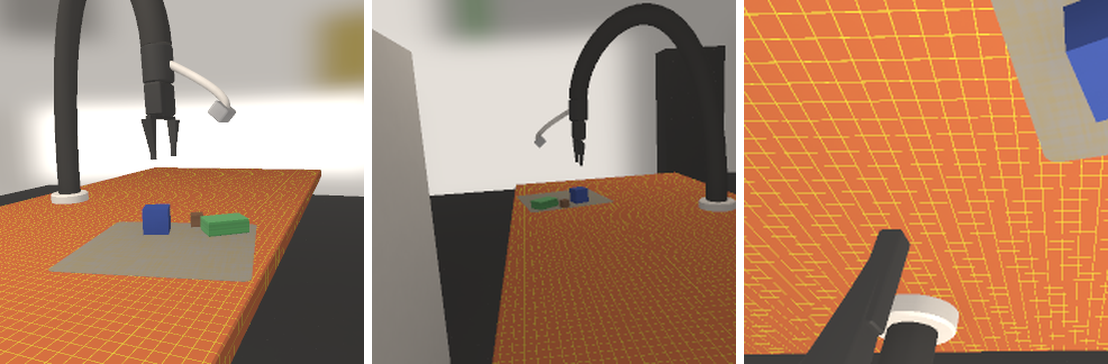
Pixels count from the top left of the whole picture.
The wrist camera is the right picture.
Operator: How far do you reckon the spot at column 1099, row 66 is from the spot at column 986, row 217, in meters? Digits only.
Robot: 0.193
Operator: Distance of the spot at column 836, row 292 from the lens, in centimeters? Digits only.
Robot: 47.4
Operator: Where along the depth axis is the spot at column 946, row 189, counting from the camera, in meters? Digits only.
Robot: 0.307
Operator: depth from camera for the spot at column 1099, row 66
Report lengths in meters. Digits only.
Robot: 0.149
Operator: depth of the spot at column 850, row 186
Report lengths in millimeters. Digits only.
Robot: 327
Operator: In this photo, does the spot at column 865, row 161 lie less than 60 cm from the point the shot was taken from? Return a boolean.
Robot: True
